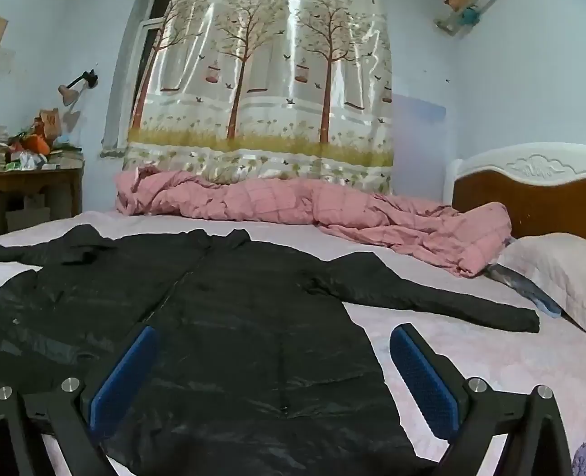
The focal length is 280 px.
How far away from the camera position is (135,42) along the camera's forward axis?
4.541 feet

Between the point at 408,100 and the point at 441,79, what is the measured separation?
1.142 feet

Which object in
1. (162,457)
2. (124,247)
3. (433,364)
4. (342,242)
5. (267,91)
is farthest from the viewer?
(267,91)

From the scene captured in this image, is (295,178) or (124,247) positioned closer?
(124,247)

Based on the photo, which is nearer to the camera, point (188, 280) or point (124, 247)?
point (188, 280)

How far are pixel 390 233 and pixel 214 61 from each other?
132.3cm

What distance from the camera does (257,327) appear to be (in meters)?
0.329

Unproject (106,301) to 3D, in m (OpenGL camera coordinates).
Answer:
(-0.249, -0.085, -0.304)

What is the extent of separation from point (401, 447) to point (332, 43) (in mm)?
1748

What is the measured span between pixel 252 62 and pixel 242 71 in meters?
0.087

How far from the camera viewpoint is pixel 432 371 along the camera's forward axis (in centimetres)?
7.1

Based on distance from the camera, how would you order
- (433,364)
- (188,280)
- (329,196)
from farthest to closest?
(329,196), (188,280), (433,364)

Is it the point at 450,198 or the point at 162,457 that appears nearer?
the point at 162,457

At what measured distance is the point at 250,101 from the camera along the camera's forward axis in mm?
1345

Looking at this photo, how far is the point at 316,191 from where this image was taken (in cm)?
120.3

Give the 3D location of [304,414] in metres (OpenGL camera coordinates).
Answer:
(0.011, -0.140, -0.190)

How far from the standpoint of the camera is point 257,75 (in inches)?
52.03

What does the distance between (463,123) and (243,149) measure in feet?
4.464

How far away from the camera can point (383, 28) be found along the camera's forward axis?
52.04 inches

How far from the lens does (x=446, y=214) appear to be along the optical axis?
1.001m

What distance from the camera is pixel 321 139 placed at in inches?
55.73

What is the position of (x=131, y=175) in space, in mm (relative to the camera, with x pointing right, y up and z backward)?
(-697, 277, -1044)

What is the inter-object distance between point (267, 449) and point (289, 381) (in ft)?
0.298
